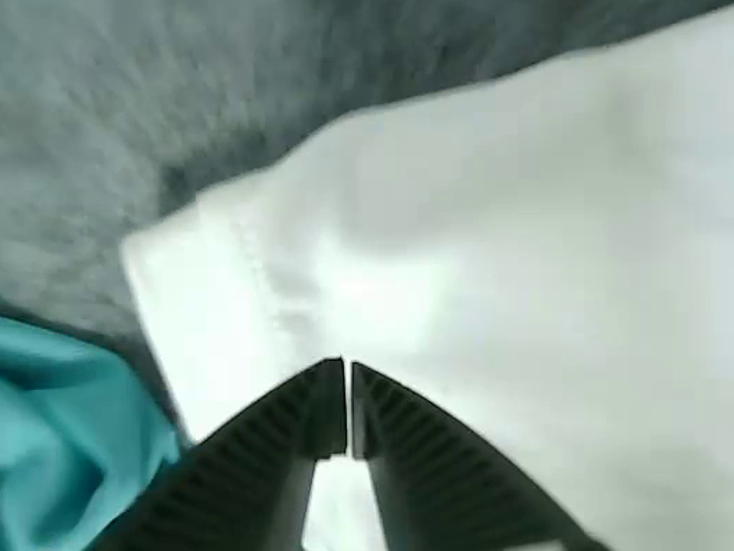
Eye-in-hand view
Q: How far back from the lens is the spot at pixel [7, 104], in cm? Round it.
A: 15 centimeters.
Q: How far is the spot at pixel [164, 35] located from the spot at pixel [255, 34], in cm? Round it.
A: 2 centimeters.
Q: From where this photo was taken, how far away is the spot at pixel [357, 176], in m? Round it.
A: 0.15 meters.
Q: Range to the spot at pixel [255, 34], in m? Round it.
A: 0.14 meters.
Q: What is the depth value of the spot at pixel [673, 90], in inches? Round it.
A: 6 inches.
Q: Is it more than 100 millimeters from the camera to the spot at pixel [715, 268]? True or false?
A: True.
